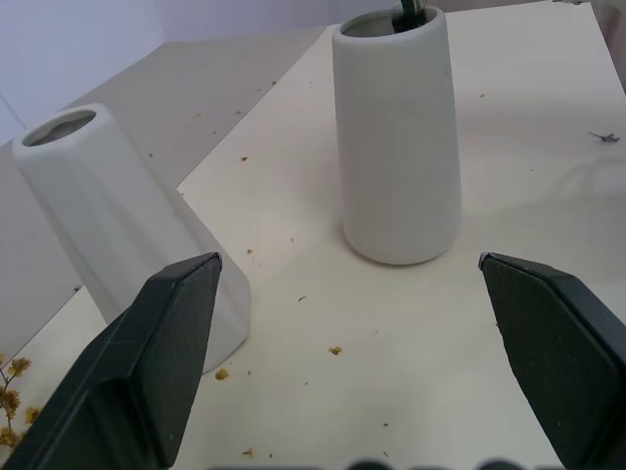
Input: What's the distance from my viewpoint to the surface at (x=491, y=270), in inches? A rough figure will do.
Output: 4 in.
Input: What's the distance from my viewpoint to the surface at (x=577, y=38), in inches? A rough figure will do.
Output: 18 in.
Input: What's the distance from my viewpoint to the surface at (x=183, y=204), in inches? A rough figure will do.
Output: 8 in.
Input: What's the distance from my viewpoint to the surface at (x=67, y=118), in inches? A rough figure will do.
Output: 6 in.
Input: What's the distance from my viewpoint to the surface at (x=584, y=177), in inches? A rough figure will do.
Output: 11 in.
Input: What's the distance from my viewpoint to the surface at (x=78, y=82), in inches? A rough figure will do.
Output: 27 in.
